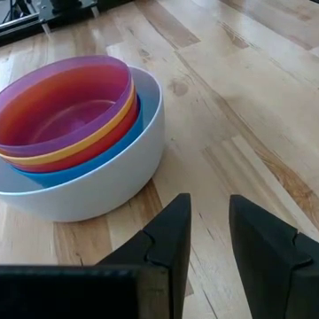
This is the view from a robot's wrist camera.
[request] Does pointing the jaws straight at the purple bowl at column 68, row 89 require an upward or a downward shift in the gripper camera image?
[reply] up
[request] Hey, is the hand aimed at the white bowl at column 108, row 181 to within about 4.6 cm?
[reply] nope
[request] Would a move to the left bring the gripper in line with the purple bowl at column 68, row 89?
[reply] yep
